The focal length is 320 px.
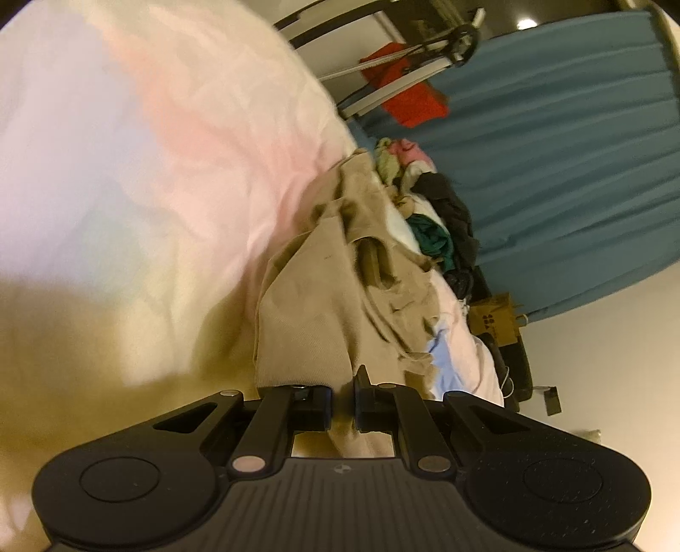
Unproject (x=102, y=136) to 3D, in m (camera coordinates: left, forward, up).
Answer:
(0.147, 0.129, 0.097)

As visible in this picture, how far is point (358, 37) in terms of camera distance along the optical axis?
43.76 inches

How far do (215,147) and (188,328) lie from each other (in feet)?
0.480

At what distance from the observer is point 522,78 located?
1.024m

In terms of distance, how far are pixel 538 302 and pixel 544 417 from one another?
767 mm

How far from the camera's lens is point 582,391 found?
1376mm

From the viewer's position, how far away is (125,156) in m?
0.144

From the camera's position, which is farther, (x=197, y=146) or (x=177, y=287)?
(x=197, y=146)

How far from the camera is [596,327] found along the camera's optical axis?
60.94 inches

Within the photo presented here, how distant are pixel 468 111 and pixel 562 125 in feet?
1.693

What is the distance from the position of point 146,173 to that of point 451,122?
1478 millimetres

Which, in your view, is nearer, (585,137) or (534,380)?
(585,137)

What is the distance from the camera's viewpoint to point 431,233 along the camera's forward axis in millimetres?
1184

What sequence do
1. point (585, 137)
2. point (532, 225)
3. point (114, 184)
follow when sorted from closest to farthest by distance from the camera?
point (114, 184) → point (585, 137) → point (532, 225)

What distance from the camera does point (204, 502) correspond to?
4.5 cm

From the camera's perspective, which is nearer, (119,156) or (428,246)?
(119,156)

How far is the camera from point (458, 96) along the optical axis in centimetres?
116.9

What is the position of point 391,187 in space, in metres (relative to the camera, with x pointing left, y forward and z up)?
(-0.182, 1.192, 0.432)

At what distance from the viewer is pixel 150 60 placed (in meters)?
0.161

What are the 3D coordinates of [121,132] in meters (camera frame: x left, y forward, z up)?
(0.142, 0.142, 0.105)

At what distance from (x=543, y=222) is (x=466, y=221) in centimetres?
65.6

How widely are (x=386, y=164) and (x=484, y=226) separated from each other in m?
0.714

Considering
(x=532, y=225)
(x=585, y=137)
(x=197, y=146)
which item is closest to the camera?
(x=197, y=146)
